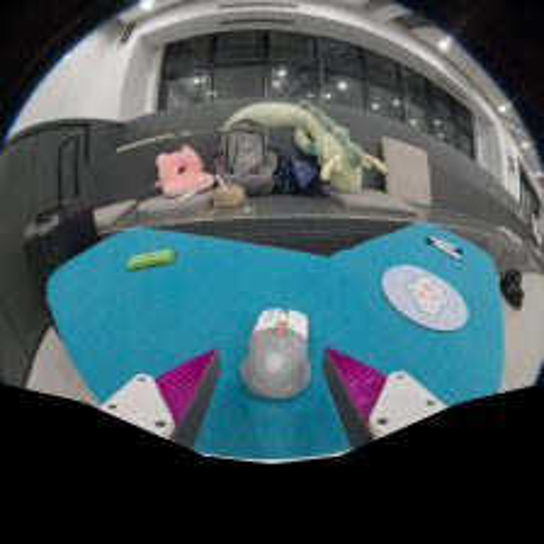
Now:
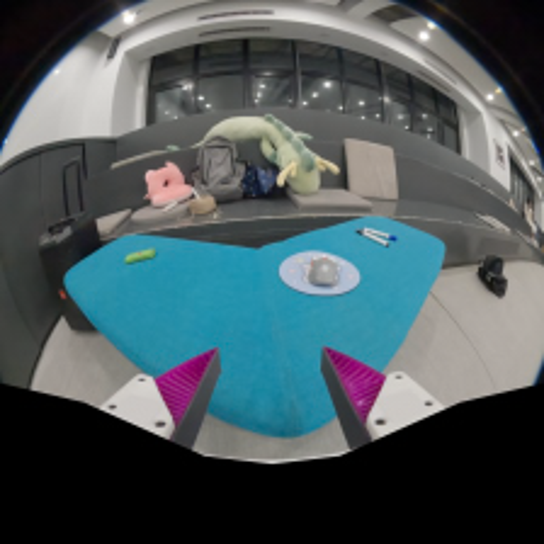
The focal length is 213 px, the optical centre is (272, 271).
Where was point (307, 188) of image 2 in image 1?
[349, 185]
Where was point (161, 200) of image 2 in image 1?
[175, 188]
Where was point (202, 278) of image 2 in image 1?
[270, 304]
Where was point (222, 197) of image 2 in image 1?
[251, 189]
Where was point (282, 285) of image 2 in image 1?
[400, 318]
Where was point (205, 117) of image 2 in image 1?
[225, 104]
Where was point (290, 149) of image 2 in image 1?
[332, 140]
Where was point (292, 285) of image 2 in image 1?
[413, 318]
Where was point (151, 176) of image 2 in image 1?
[164, 160]
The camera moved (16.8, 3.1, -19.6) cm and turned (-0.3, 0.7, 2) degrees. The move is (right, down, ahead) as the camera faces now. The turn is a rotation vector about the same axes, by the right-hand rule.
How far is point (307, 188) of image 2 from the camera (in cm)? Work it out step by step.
Match in image 1: (349, 185)
Lens distortion: too large to triangulate
Depth by eye ~ 118.5 cm
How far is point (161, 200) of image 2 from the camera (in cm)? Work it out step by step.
Match in image 1: (175, 188)
Lens distortion: too large to triangulate
Depth by eye ~ 111.6 cm
